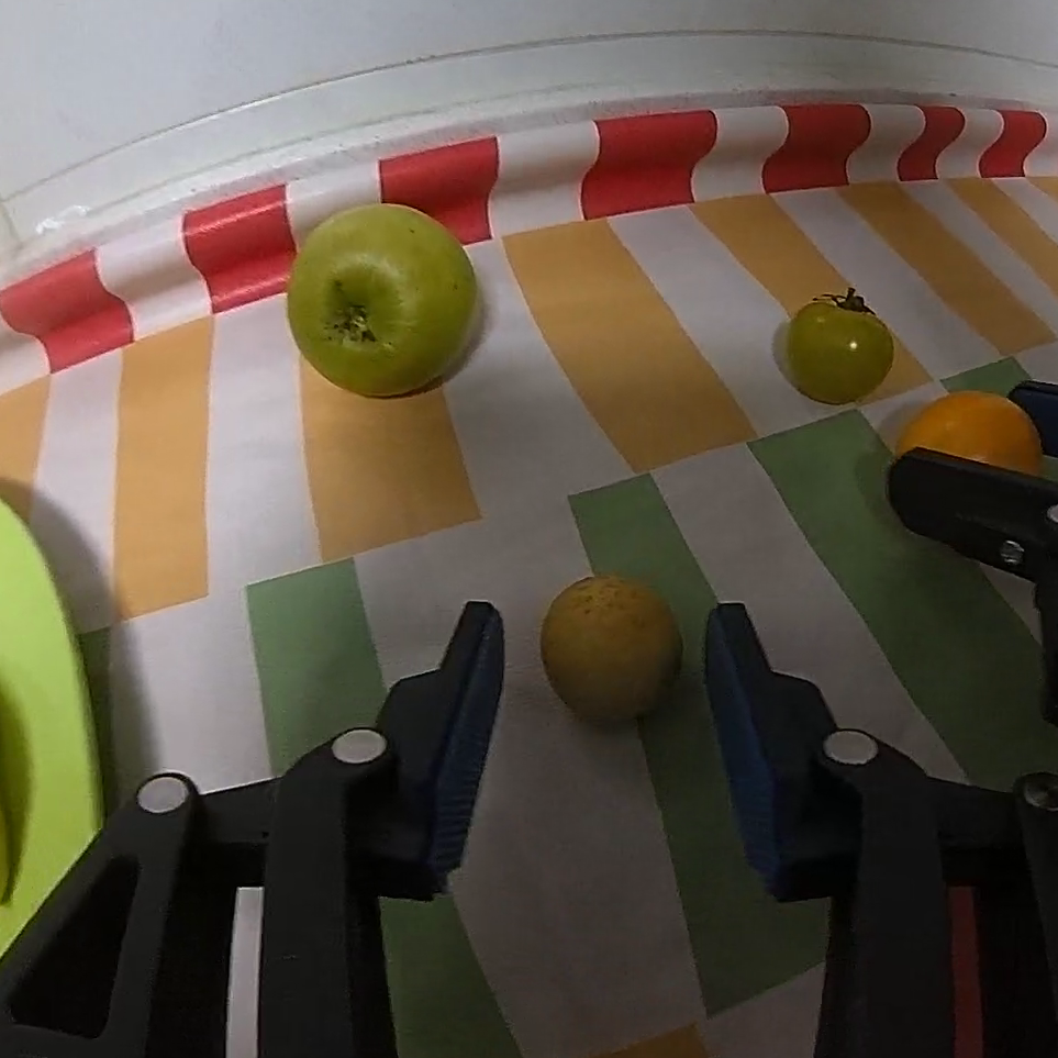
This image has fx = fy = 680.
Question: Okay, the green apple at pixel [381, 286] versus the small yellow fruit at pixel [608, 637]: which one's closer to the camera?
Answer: the small yellow fruit

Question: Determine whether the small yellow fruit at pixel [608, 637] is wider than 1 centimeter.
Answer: yes

